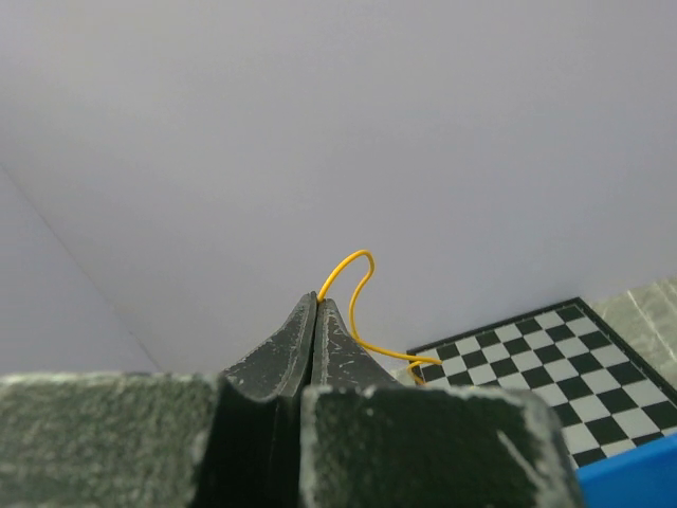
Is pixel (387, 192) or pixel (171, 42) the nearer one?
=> Pixel (171, 42).
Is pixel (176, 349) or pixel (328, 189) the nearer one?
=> Pixel (328, 189).
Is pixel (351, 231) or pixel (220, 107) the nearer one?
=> Pixel (220, 107).
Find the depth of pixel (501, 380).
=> Roughly 62.6 cm.
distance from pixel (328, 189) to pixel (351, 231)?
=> Roughly 7.5 cm.
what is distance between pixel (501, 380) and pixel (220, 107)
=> Roughly 56.3 cm.
